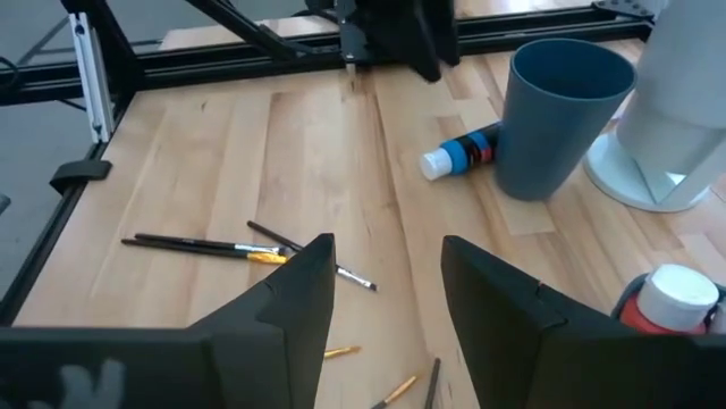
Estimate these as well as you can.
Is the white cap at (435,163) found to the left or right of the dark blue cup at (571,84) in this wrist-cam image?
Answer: left
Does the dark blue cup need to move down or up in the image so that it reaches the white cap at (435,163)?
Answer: down
